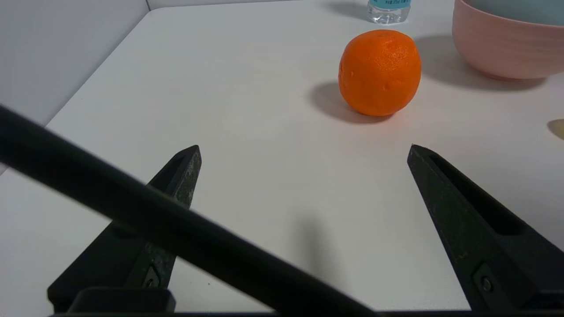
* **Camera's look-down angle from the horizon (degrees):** 45
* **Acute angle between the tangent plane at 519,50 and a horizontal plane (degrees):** 79
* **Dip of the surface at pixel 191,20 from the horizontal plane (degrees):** 0
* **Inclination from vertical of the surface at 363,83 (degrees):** 16
